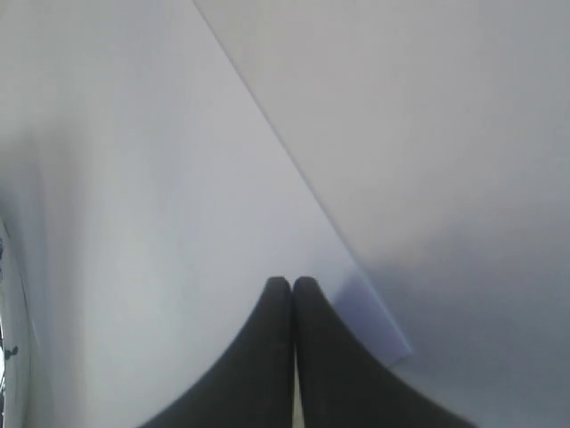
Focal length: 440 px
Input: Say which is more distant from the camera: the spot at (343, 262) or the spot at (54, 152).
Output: The spot at (54, 152)
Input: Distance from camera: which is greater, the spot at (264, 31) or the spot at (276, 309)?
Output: The spot at (264, 31)
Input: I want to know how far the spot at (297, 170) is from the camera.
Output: Around 134 mm
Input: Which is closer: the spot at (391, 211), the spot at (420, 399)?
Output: The spot at (420, 399)
